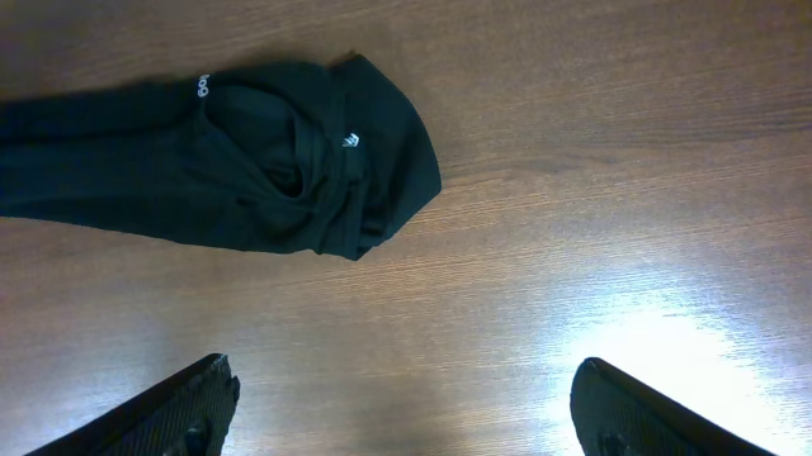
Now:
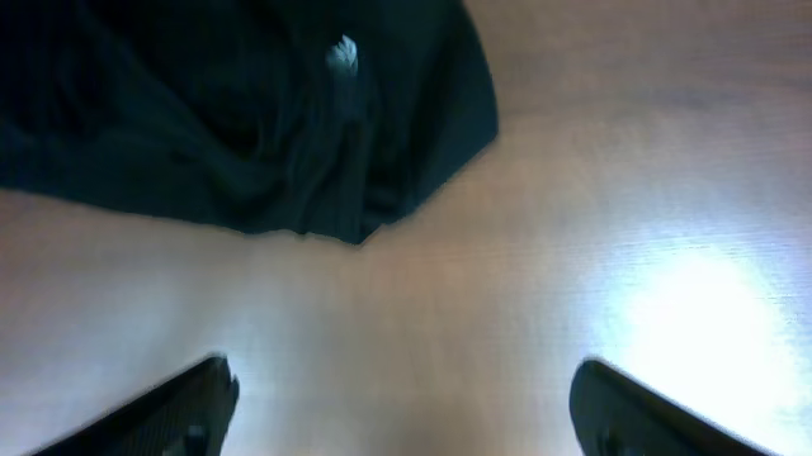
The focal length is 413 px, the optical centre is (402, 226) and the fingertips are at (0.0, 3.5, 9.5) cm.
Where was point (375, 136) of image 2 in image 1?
[367, 189]
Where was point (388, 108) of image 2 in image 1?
[376, 172]
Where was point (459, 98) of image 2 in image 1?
[417, 166]
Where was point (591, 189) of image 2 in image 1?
[500, 220]
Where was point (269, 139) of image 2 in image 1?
[307, 189]
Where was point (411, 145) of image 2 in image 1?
[390, 194]
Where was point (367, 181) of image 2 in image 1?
[362, 217]
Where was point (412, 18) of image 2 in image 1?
[389, 122]
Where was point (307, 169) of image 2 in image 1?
[325, 208]
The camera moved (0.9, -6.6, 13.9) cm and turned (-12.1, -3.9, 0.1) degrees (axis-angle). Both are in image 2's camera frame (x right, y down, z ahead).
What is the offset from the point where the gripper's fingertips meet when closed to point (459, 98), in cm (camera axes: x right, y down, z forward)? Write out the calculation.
Match in image 1: (417, 166)
Lens distortion: small
Corrected for the turn = (417, 166) rotated by (12.1, 3.9, -0.1) degrees = (447, 72)
Shift in y = 72 - 98 = -26 px
Pixels from centre = 72 - 226 = -154 px
Depth = (focal length × move down - pixels from centre × move ahead) / shift = (413 × (-6.6) - (-154) × 13.9) / (-26) = (-2725.8 - (-2140.6)) / (-26) = -585.2 / (-26) = 22.5 cm
Right of the camera = (x - centre x) × depth / focal length = (459 - 402) × 22.5 / 413 = 3.1 cm
Down from the camera = (y - centre y) × depth / focal length = (98 - 226) × 22.5 / 413 = -7.0 cm
Offset = (right, down, depth) - fingertips = (3.1, -7.0, 22.5) - (0.0, 3.5, 9.5) = (3.1, -10.5, 13.0) cm
Is that point where the fingertips would close? no
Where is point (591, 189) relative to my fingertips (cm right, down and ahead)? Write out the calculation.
Match in image 1: (500, 220)
Lens distortion: small
Corrected for the turn = (500, 220) rotated by (12.1, 3.9, -0.1) degrees = (533, 130)
Shift in y = 130 - 189 = -59 px
Pixels from centre = 130 - 226 = -96 px
Depth = (focal length × move down - pixels from centre × move ahead) / shift = (413 × (-6.6) - (-96) × 13.9) / (-59) = (-2725.8 - (-1334.4)) / (-59) = -1391.4 / (-59) = 23.6 cm
Right of the camera = (x - centre x) × depth / focal length = (591 - 402) × 23.6 / 413 = 10.8 cm
Down from the camera = (y - centre y) × depth / focal length = (189 - 226) × 23.6 / 413 = -2.1 cm
Offset = (right, down, depth) - fingertips = (10.8, -2.1, 23.6) - (0.0, 3.5, 9.5) = (10.8, -5.6, 14.1) cm
Is that point where the fingertips would close? no
